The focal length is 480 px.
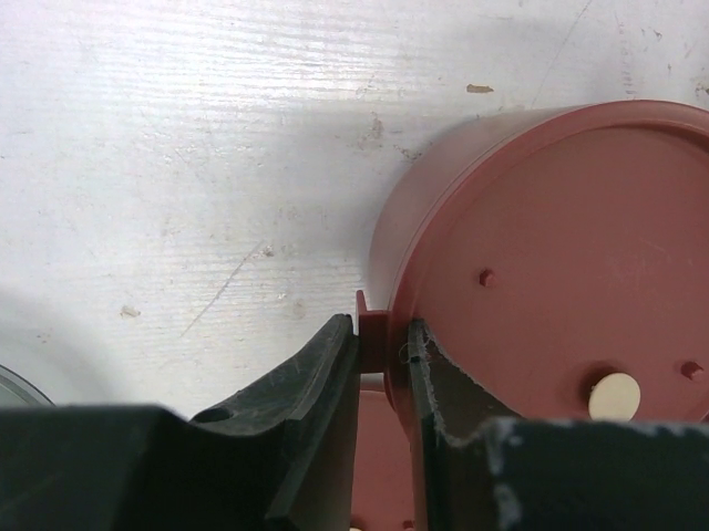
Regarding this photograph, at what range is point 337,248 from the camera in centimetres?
23.4

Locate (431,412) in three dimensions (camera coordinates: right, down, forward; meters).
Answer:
(0.012, 0.023, 0.075)

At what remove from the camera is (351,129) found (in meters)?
0.218

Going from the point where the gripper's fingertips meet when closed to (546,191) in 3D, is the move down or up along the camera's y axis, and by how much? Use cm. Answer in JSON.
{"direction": "up", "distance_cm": 4.1}

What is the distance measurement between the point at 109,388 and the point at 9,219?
0.090 metres

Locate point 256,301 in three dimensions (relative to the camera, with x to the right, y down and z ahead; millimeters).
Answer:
(-47, 18, 239)

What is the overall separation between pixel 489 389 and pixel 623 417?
0.049 m

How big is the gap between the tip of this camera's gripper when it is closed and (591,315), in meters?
0.070

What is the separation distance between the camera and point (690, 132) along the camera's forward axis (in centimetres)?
13.1

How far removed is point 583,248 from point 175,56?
0.582 feet

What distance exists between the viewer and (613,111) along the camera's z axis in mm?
125

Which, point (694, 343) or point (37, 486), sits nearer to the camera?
point (37, 486)

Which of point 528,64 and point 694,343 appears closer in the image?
point 694,343

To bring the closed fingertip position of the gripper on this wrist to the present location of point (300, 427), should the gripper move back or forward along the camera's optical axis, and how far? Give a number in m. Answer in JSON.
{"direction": "back", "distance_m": 0.080}

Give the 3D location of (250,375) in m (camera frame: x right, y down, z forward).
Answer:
(-0.052, 0.056, 0.250)

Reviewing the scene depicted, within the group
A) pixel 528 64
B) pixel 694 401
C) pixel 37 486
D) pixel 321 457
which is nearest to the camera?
pixel 37 486

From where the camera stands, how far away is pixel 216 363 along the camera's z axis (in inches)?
9.71

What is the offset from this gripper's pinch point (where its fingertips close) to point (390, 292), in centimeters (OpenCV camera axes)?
(0.2, -1.1, -0.9)

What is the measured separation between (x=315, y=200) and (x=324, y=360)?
0.436ft

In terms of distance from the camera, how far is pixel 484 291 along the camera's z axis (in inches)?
5.79

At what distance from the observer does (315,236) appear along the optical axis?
0.759ft

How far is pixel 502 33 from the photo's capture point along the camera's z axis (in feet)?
0.690

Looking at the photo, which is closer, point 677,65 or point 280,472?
point 280,472

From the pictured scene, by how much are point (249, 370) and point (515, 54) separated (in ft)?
0.653

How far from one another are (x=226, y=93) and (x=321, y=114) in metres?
0.041

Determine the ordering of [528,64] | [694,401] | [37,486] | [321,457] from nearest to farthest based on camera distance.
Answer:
[37,486] < [321,457] < [694,401] < [528,64]

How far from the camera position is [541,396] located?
15.8cm
